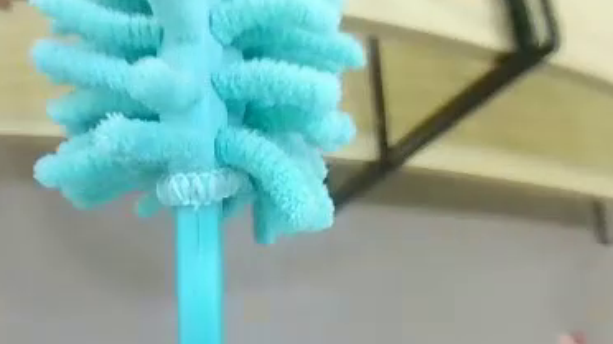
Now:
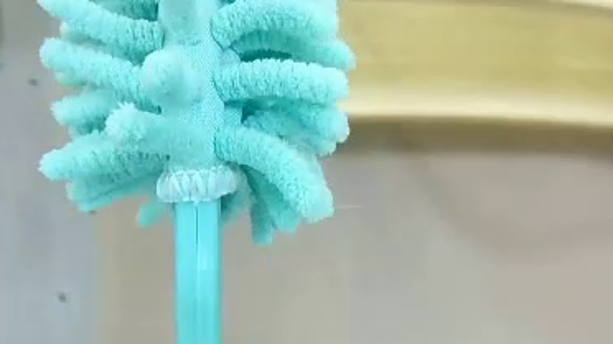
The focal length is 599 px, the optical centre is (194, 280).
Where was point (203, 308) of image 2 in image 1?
moved
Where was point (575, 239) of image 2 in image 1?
[231, 276]
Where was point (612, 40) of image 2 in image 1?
hidden
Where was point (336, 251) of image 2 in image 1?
out of view
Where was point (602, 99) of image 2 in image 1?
hidden
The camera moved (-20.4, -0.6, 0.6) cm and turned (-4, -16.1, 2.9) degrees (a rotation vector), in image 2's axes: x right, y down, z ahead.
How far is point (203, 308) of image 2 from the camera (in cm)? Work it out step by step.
Match in image 1: it moved, so can't triangulate
Depth ~ 13.0 cm
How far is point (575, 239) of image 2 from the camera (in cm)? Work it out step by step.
Match in image 1: (231, 276)
Lens distortion: too large to triangulate
Depth ~ 53.4 cm
